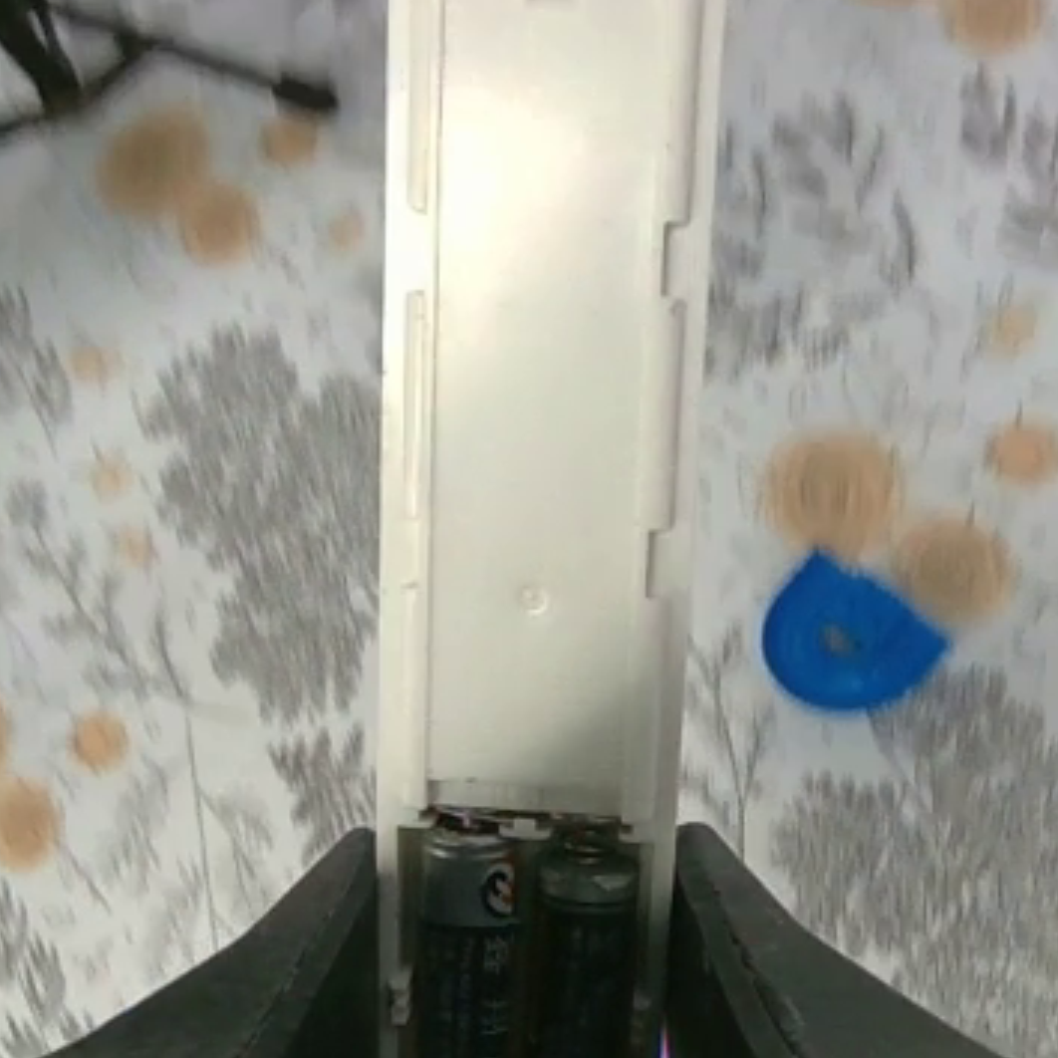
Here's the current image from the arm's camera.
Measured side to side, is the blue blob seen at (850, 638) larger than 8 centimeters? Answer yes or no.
No.

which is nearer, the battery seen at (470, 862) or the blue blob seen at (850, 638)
The battery is nearer.

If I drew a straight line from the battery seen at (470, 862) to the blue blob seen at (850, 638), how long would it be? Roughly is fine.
Somewhere around 26 centimeters.

